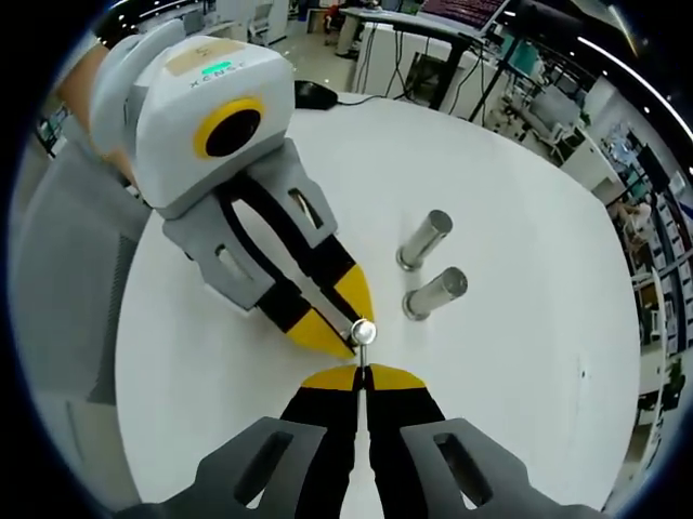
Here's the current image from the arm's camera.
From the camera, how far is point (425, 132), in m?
approximately 0.302 m
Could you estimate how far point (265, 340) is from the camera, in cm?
approximately 16.0 cm
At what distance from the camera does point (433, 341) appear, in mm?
approximately 180 mm
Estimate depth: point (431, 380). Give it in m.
approximately 0.166 m
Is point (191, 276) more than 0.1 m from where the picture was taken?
yep
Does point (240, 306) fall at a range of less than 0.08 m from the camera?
nope
